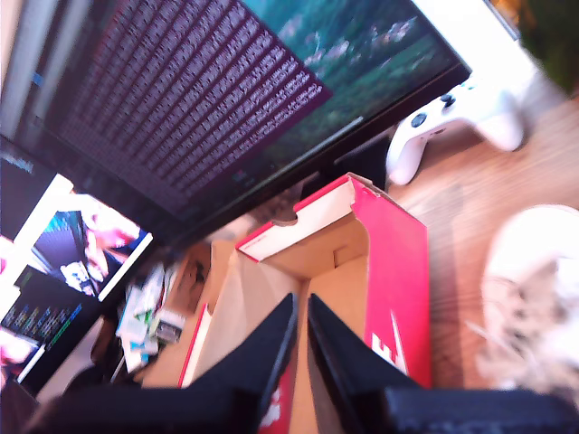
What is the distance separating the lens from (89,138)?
54.2 cm

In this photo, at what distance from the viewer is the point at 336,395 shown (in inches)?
3.21

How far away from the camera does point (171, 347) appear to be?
0.81 metres

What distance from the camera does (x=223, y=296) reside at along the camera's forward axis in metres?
0.48

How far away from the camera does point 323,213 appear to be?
415 millimetres

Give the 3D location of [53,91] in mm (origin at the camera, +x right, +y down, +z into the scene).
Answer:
(-287, -150, 494)

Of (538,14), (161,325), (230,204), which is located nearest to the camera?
(538,14)

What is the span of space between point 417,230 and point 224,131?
0.754ft

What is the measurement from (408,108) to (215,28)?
0.599ft

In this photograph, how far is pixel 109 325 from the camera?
1173 mm

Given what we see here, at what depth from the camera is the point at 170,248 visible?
0.70m

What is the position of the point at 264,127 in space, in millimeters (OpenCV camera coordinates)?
(-32, -94, 429)

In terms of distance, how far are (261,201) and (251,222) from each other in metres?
0.27

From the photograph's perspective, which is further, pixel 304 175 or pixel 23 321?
pixel 23 321

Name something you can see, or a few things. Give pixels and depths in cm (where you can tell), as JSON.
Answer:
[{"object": "shoebox", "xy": [398, 262], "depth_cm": 35.4}, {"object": "white game controller", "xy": [452, 127]}, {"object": "blurred white shoe", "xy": [534, 289]}]

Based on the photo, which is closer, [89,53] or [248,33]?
[248,33]

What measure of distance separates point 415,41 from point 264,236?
25.8 centimetres

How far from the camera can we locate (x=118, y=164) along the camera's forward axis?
564 millimetres
